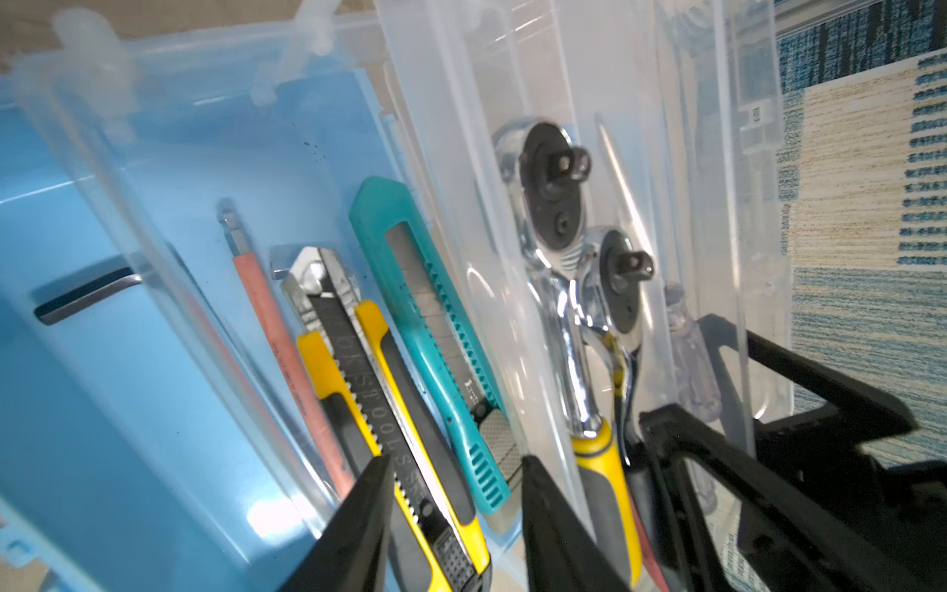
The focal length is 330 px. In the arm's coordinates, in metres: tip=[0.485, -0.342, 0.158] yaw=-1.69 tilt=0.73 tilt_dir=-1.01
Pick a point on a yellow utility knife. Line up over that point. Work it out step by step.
Yellow utility knife: pixel (390, 410)
Spot straight below the gripper: (396, 429)
Offset right in the picture: about -0.003 m
Offset up in the picture: about 0.008 m
Picture right, in the arm's axes = (cos(yaw), sin(yaw)) = (cos(-1.69), sin(-1.69)) = (-0.119, -0.993)
Picture up, in the arm's axes = (-sin(yaw), cos(yaw)) = (0.993, -0.119)
Move = offset right * picture right + offset up * picture up = -0.003 * (-0.119, -0.993) + 0.008 * (0.993, -0.119) = (0.008, 0.002) m
Goal = tip + move = (0.485, -0.342) + (0.008, 0.002) = (0.493, -0.340) m
Distance to move = sqrt(0.008^2 + 0.002^2) = 0.008 m
Lined up already (within 0.02 m)? 0.008 < 0.02, so yes
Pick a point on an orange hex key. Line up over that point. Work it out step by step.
Orange hex key: pixel (272, 328)
Spot straight below the gripper: (396, 429)
Offset right in the picture: about -0.030 m
Offset up in the picture: about 0.027 m
Picture right, in the arm's axes = (cos(yaw), sin(yaw)) = (cos(-1.69), sin(-1.69)) = (-0.119, -0.993)
Picture up, in the arm's axes = (-sin(yaw), cos(yaw)) = (0.993, -0.119)
Move = offset right * picture right + offset up * picture up = -0.030 * (-0.119, -0.993) + 0.027 * (0.993, -0.119) = (0.030, 0.027) m
Goal = tip + move = (0.485, -0.342) + (0.030, 0.027) = (0.515, -0.315) m
Distance to move = sqrt(0.030^2 + 0.027^2) = 0.040 m
Lined up already (within 0.02 m)? 0.040 >= 0.02, so no
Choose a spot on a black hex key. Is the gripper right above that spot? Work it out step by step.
Black hex key: pixel (87, 297)
Spot straight below the gripper: (396, 429)
Offset right in the picture: about -0.100 m
Offset up in the picture: about 0.045 m
Picture right, in the arm's axes = (cos(yaw), sin(yaw)) = (cos(-1.69), sin(-1.69)) = (-0.119, -0.993)
Picture up, in the arm's axes = (-sin(yaw), cos(yaw)) = (0.993, -0.119)
Move = offset right * picture right + offset up * picture up = -0.100 * (-0.119, -0.993) + 0.045 * (0.993, -0.119) = (0.057, 0.094) m
Goal = tip + move = (0.485, -0.342) + (0.057, 0.094) = (0.542, -0.248) m
Distance to move = sqrt(0.057^2 + 0.094^2) = 0.110 m
Lined up (within 0.02 m)? 0.110 >= 0.02, so no
